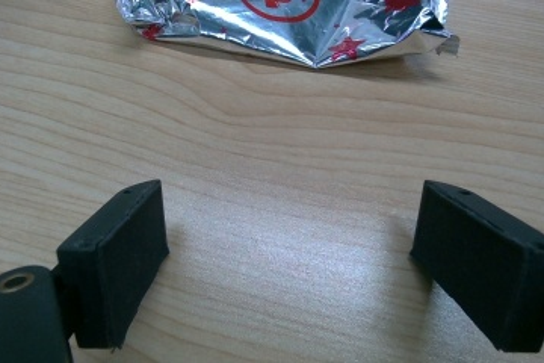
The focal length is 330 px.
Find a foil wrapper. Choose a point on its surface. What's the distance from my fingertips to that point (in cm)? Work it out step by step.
Where the fingertips would meet: at (286, 206), depth ≈ 11.2 cm
Foil wrapper: at (313, 34), depth ≈ 13.9 cm
Forward = object depth - fingertip depth = 13.9 - 11.2 = 2.7 cm
Right of the fingertips ≈ 1.4 cm
Down from the fingertips ≈ -7.1 cm
Total distance = √(forward² + right² + down²) = √(2.7² + 1.4² + (-7.1)²) = 7.7 cm
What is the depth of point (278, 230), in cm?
10.6
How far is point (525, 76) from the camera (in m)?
0.137
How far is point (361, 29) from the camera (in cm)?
13.3
